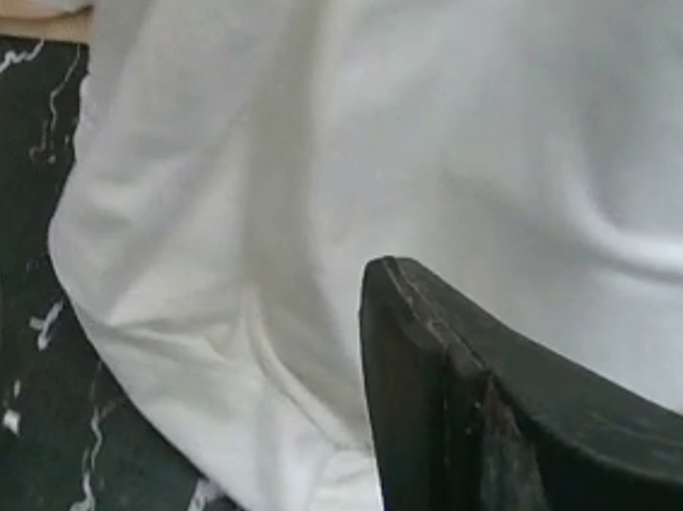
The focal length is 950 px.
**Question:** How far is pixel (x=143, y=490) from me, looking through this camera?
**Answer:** 12.5 inches.

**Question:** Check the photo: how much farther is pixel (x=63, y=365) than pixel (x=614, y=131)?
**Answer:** 5.9 inches.

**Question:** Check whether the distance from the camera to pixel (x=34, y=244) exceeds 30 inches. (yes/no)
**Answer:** No.

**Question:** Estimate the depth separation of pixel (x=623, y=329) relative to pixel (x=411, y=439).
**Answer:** 2.9 inches.

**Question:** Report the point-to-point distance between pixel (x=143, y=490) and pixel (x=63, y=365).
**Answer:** 2.0 inches.

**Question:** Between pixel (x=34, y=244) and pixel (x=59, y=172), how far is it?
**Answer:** 1.1 inches.

